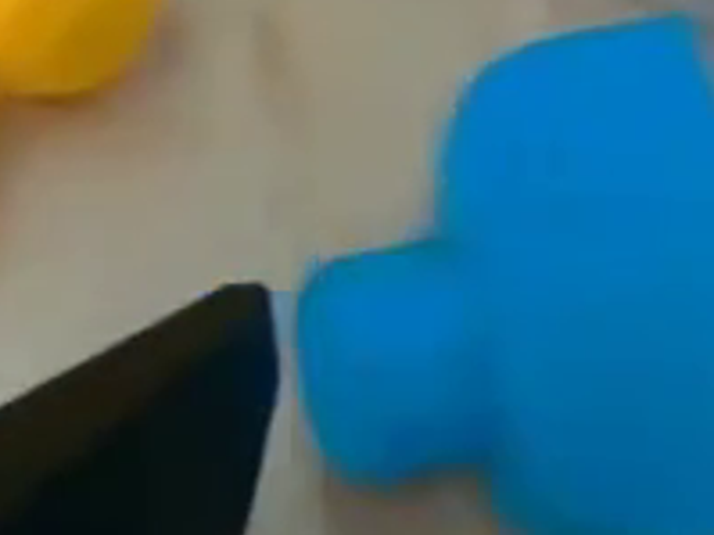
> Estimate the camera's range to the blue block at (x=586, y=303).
It's about 13.1 centimetres away.
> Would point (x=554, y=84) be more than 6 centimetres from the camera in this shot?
Yes
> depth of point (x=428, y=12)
It's roughly 17.9 centimetres from the lens.
